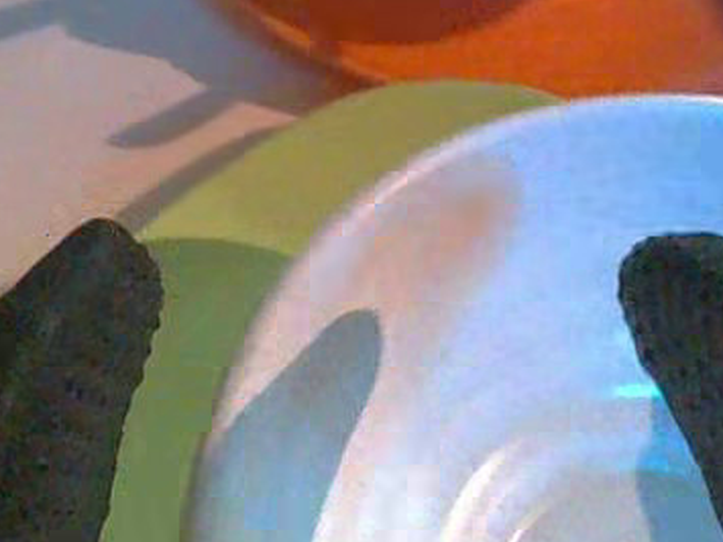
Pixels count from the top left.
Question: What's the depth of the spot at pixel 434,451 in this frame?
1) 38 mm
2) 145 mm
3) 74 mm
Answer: 2

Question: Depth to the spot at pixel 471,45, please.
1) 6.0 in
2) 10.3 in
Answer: 2

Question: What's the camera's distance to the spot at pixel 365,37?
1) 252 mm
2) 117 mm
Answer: 1

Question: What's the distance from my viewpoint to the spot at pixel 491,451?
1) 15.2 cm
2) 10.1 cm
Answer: 1

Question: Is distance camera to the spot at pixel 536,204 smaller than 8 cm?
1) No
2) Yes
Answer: 1

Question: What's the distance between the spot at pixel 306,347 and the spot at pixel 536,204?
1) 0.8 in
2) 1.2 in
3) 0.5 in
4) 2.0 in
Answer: 4

